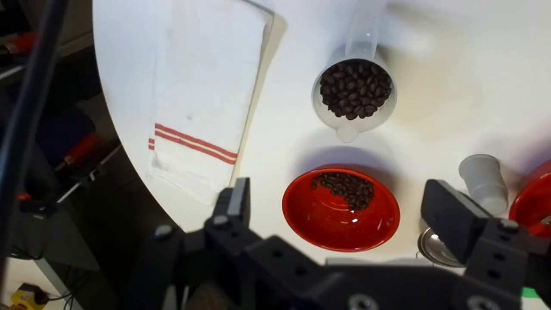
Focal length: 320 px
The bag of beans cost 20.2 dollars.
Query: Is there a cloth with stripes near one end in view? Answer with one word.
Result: Yes
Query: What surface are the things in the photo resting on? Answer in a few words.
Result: A white tabletop
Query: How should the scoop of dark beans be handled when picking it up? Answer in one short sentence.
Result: Keep it level so the beans don't spill out.
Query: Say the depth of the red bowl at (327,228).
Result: From the viewpoint of this photo, the red bowl at (327,228) is 51.8 centimeters away.
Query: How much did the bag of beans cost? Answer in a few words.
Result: 20.2 dollars
